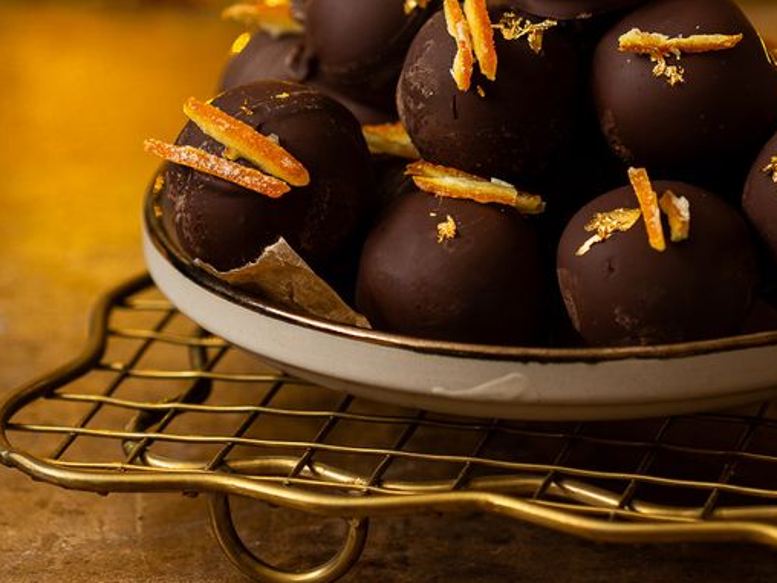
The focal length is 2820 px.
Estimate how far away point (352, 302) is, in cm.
61.6
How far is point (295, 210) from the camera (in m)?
0.60
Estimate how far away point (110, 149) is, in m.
0.88
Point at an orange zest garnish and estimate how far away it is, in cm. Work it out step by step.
Position in the image: (217, 167)
Edge pixels: (144, 143), (289, 192)
Size in the image = sqrt((289 - 144)^2 + (192 - 143)^2) = 153 px
True size ≈ 3.2 cm
Distance = focal length * true size / size in the image = 2820 * 3.2 / 153 = 59.0 cm
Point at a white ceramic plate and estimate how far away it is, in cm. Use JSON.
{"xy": [562, 369], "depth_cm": 56.7}
